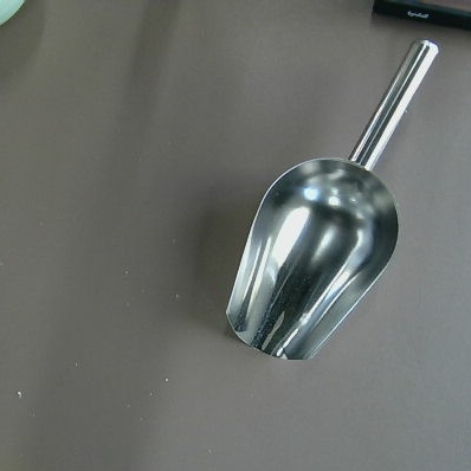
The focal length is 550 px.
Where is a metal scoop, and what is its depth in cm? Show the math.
Position in the image: (322, 239)
Edges: (264, 352), (420, 40)
Apparent size = √((420 - 264)² + (352 - 40)²) = 349 px
True size ≈ 26.8 cm
Distance = focal length × true size / apparent size = 550 × 26.8 / 349 = 42.2 cm
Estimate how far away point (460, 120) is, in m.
0.42
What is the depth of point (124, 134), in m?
0.43
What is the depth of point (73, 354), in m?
0.42
